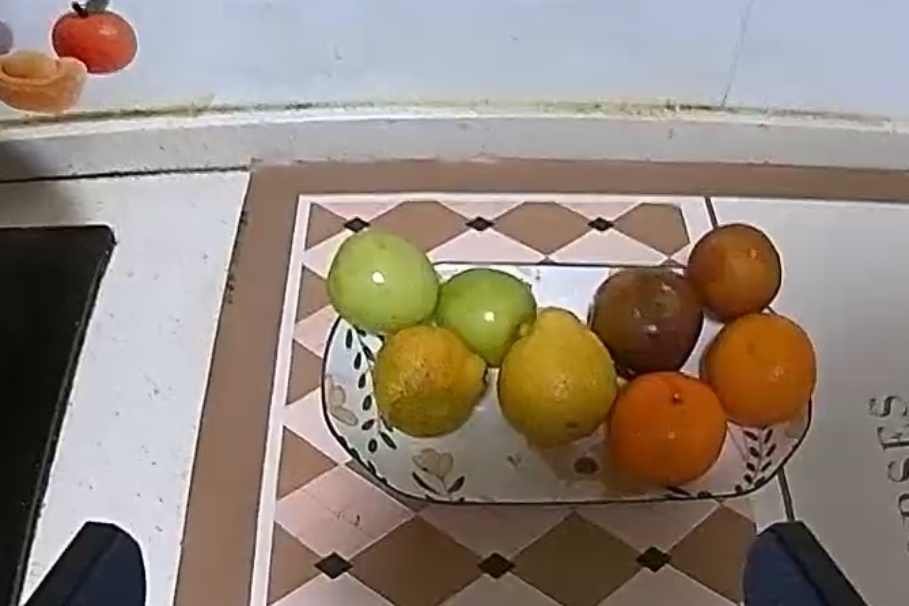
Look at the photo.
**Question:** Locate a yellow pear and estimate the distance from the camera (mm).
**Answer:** (557, 377), 411 mm

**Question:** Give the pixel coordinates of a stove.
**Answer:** (0, 408)

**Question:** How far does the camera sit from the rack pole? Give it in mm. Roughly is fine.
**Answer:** No rack pole in this image

